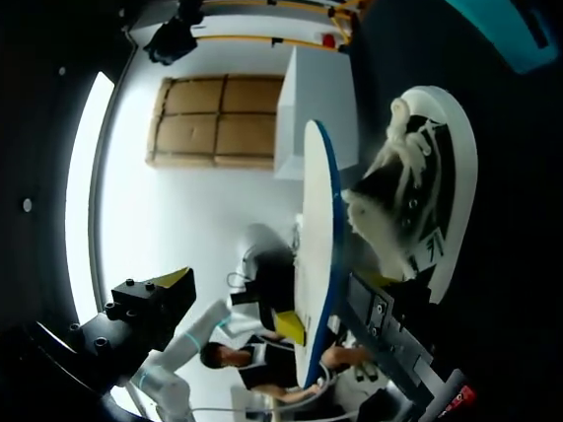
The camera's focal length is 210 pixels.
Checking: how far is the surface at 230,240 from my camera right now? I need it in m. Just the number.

1.578

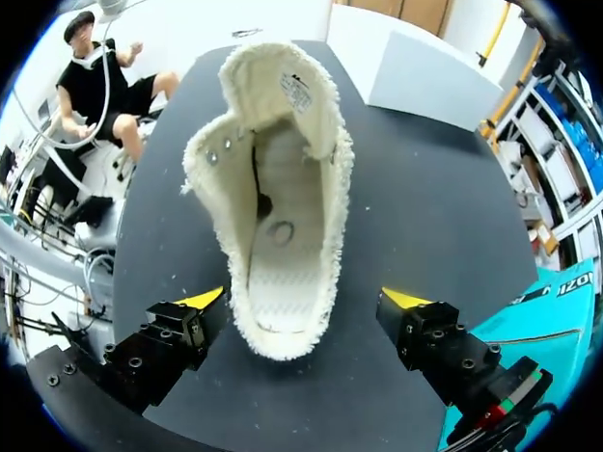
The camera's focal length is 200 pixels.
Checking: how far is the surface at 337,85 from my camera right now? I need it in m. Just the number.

0.301

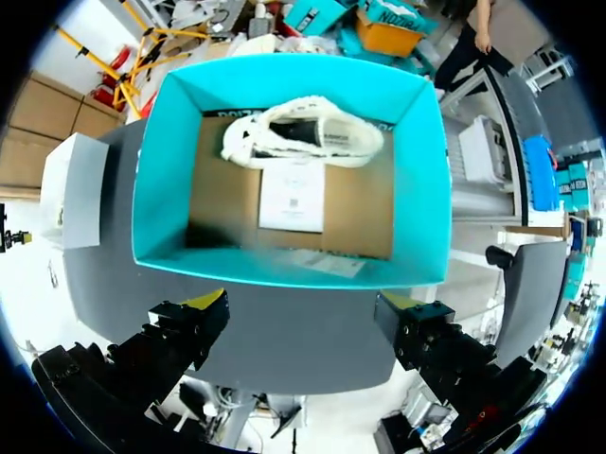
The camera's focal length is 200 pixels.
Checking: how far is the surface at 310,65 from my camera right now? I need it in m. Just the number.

0.208

